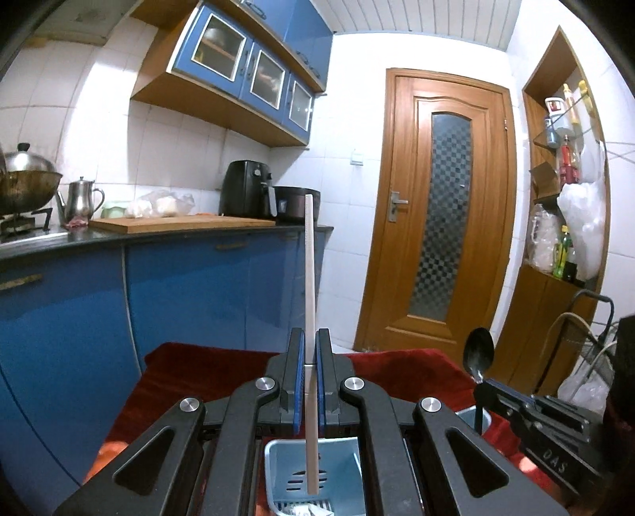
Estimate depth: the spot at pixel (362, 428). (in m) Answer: 0.062 m
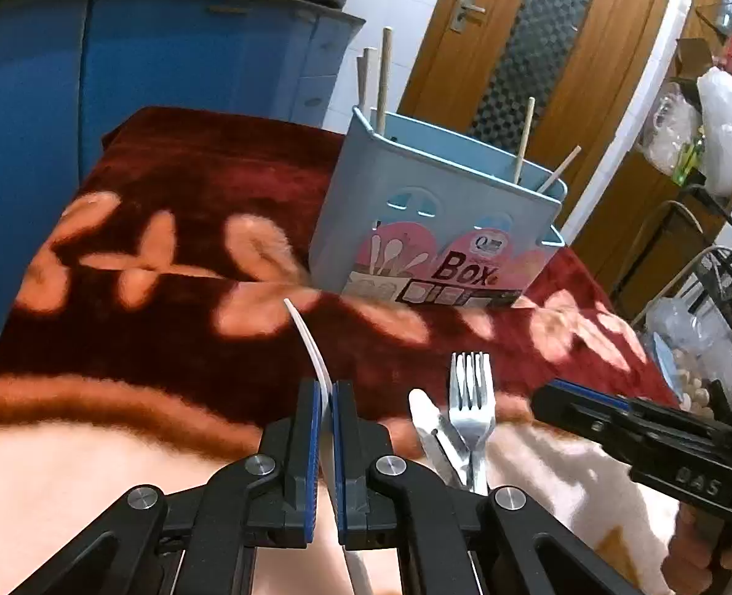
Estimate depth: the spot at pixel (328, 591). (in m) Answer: 0.118 m
